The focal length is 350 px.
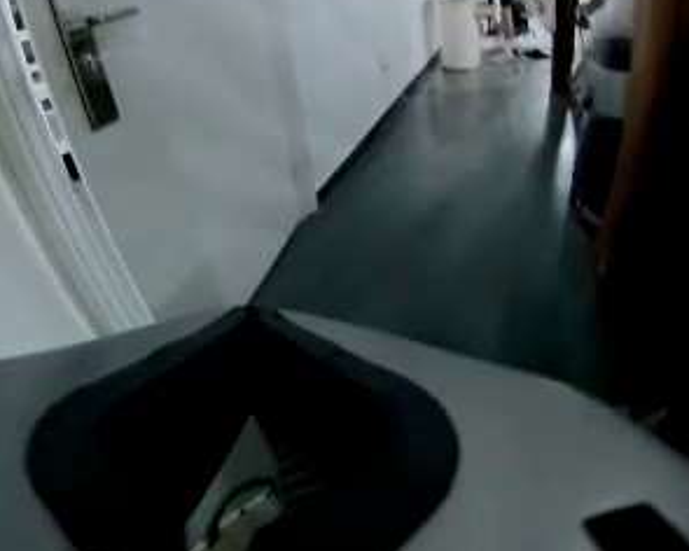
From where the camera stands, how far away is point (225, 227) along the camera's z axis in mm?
1060

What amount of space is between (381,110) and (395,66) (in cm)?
46.1

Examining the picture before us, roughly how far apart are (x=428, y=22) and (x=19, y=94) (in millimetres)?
3791

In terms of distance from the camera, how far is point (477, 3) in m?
2.711

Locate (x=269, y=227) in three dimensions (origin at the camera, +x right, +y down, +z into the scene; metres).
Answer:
(-0.281, -0.174, 1.328)

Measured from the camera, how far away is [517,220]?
1.497 metres

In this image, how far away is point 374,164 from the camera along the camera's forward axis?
76.82 inches

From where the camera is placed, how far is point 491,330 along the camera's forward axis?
115.0 cm

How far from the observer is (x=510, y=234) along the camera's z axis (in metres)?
1.442

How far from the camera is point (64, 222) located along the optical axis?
639 millimetres

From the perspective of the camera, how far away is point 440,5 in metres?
2.736

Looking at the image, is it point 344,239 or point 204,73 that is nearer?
point 204,73

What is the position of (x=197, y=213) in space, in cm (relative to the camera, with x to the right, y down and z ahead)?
(-40.4, -15.6, 91.4)

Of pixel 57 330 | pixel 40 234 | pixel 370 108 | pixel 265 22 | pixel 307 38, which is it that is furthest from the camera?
pixel 370 108

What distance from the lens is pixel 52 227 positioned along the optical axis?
2.019 ft

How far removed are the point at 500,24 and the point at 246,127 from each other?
131.89 inches

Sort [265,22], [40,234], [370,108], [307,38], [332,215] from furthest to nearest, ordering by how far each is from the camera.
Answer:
[370,108] → [332,215] → [307,38] → [265,22] → [40,234]

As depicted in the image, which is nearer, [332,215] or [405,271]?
[405,271]

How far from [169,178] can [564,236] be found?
144.5cm

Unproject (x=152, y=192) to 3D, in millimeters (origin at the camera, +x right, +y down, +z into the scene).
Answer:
(-446, -174, 733)

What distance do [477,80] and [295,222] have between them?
243.8 centimetres

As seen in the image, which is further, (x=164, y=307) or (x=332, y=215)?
(x=332, y=215)

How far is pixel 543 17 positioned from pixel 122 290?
9.864ft
